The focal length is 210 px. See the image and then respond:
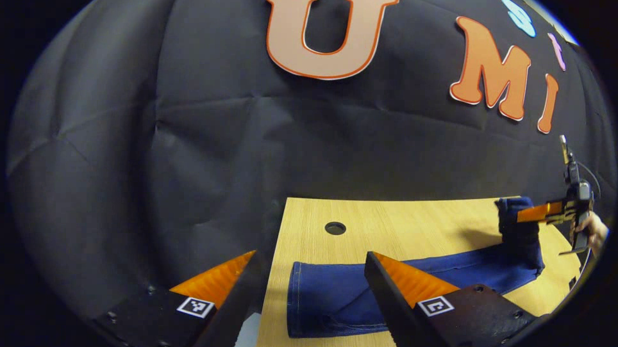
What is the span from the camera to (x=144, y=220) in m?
0.411

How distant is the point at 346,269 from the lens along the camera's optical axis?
401 millimetres

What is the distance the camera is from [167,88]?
1.257ft

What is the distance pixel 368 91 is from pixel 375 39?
0.518ft

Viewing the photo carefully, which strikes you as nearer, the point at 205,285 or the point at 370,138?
the point at 205,285

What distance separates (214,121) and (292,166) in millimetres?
273

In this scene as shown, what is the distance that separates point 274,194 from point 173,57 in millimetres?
559

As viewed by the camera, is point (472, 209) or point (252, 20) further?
point (472, 209)

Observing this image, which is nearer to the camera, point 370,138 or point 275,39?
point 275,39

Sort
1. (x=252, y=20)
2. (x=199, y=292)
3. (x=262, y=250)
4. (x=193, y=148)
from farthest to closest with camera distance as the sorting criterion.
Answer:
(x=262, y=250) > (x=193, y=148) > (x=252, y=20) > (x=199, y=292)

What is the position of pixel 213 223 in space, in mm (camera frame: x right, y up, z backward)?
(-302, -182, -583)

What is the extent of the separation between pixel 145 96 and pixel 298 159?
1.569ft

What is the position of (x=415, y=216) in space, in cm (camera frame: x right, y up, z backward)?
(35.3, -16.4, -60.2)

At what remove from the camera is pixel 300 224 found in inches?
22.37

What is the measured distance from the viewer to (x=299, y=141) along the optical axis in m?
0.571

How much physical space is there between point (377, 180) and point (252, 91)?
483mm

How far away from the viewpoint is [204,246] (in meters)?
0.576

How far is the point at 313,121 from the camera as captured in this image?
21.15 inches

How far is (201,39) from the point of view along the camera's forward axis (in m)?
0.349

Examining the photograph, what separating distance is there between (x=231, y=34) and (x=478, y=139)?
31.90 inches

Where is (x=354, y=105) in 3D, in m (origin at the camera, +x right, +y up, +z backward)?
(0.118, 0.200, -0.494)

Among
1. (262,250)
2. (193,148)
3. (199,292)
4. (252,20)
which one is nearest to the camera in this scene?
(199,292)

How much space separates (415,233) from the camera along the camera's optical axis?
52.9 cm
